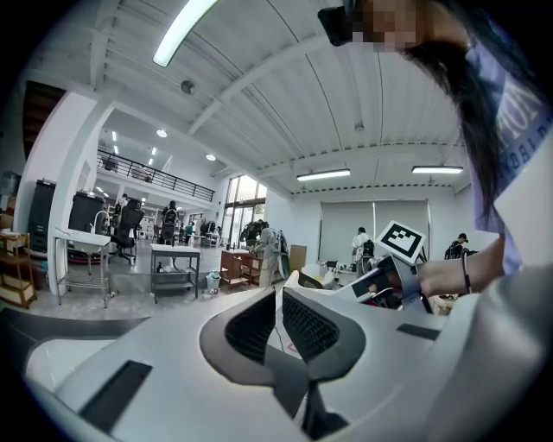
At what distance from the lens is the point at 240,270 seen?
8.775 feet

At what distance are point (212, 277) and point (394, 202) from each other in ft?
16.832

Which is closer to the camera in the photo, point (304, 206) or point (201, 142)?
point (201, 142)

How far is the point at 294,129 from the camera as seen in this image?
1857 mm

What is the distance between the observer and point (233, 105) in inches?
56.88

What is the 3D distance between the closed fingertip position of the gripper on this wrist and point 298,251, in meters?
4.409

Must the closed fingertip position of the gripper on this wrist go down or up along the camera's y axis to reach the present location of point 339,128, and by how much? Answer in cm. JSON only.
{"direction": "up", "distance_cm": 155.1}

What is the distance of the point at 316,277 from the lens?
3150 millimetres

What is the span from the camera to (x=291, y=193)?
477.9 centimetres

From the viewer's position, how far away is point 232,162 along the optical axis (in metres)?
2.588

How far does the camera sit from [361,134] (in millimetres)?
1683

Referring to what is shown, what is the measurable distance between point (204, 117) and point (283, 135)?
4.321 ft

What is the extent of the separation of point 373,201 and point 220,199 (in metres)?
5.730

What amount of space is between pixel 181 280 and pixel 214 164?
16.717 feet

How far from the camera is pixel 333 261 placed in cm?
398.3

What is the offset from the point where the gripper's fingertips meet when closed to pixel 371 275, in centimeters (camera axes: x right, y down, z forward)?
(13.5, 2.8, 5.8)

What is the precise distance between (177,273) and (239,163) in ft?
8.139

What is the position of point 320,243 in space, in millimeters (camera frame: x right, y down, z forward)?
(1415, 671, 4265)

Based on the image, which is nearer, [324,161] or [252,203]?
[324,161]

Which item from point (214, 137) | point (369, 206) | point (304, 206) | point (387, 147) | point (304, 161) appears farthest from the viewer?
point (304, 206)

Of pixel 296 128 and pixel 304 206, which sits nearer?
pixel 296 128

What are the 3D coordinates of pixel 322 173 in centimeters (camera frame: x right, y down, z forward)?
(89.4, -101.1, 250.9)

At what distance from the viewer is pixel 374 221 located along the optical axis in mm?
3505

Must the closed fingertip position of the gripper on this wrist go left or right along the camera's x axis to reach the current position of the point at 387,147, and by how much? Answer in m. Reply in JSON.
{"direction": "right", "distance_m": 1.918}

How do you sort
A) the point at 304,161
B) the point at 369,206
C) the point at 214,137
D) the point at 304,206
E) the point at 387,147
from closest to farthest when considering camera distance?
the point at 387,147 < the point at 214,137 < the point at 304,161 < the point at 369,206 < the point at 304,206

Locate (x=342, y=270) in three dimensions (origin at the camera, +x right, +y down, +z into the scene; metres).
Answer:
(1.853, 1.388, 3.476)

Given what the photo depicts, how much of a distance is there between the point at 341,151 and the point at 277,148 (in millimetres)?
1254
